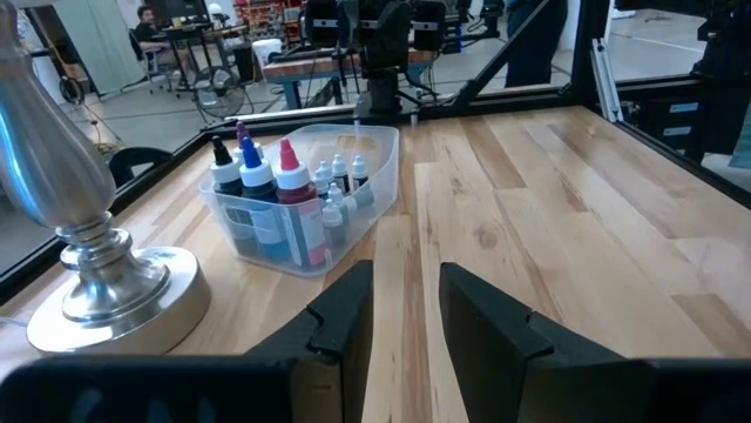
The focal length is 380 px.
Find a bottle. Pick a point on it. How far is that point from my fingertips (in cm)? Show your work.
Where the fingertips would meet: at (413, 282), depth ≈ 11.0 cm
Bottle: at (259, 183), depth ≈ 33.6 cm
Ahead = object depth - fingertip depth = 33.6 - 11.0 = 22.6 cm
Right of the fingertips ≈ -11.5 cm
Down from the fingertips ≈ -4.7 cm
Total distance = √(ahead² + right² + down²) = √(22.6² + (-11.5)² + (-4.7)²) = 25.8 cm
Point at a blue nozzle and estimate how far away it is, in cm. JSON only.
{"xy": [251, 158], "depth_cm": 33.5}
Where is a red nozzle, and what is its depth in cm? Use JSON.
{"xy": [288, 159], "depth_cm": 32.6}
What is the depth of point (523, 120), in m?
0.608
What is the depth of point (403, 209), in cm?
42.3
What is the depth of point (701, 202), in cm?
35.8
